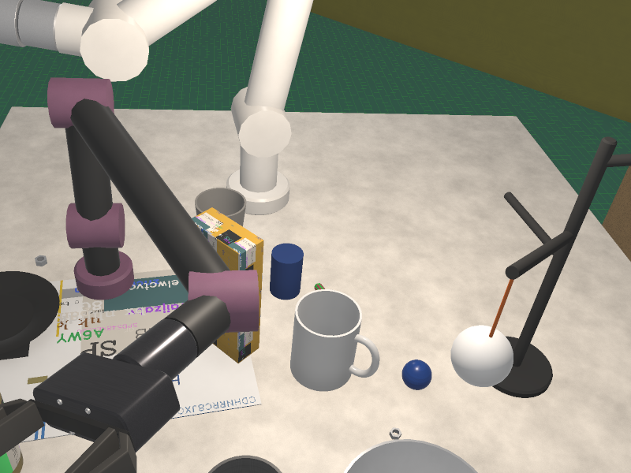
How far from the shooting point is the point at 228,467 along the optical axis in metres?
0.626

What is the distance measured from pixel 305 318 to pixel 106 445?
0.414m

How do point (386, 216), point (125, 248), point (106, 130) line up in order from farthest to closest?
point (386, 216) > point (125, 248) > point (106, 130)

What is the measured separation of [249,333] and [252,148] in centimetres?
34.2

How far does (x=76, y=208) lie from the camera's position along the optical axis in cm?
85.3

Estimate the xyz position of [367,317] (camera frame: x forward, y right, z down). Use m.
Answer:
(0.943, 0.079, 0.121)

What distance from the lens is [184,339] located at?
56.8 centimetres

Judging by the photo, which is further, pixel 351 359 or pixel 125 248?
pixel 125 248

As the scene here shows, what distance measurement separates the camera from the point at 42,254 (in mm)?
990

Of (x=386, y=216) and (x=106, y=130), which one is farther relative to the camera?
(x=386, y=216)

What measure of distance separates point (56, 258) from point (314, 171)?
0.509m

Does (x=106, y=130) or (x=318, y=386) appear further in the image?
(x=318, y=386)

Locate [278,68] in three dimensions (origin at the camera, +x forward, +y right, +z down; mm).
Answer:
(977, -58, -260)

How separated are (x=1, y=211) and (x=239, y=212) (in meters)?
0.439

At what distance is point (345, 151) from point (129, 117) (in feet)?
1.541

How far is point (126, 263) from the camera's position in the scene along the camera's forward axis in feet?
3.071

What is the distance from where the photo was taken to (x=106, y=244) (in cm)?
87.0

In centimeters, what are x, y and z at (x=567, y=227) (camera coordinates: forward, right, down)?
(72.9, 29.2, -1.0)

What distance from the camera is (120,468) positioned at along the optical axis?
44.0 centimetres

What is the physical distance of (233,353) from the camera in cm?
84.6

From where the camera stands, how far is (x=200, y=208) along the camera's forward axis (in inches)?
38.08

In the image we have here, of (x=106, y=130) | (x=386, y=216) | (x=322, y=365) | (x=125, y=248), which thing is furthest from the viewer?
(x=386, y=216)

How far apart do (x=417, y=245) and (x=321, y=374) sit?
36.8 centimetres
